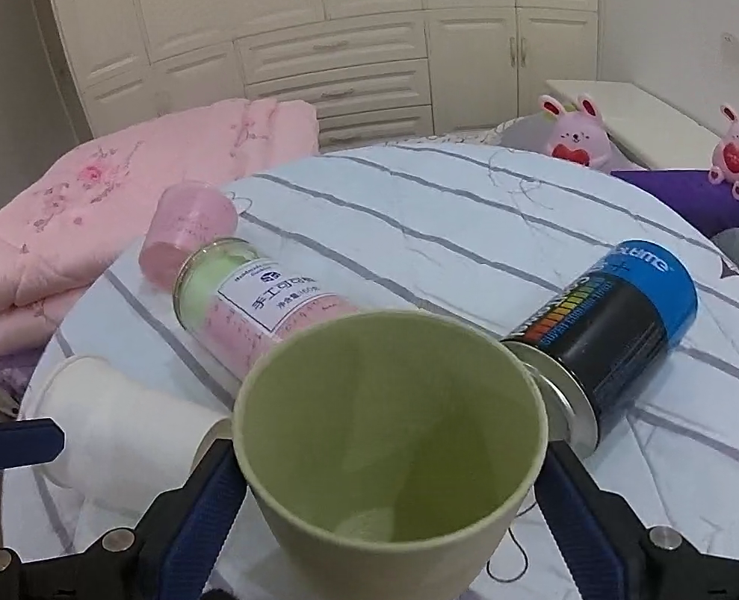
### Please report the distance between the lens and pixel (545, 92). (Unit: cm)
Seen from the camera, pixel (545, 92) lies at a depth of 183.4 centimeters.

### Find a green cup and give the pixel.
(389, 475)

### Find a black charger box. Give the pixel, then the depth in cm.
This image doesn't seem to have a black charger box in it.

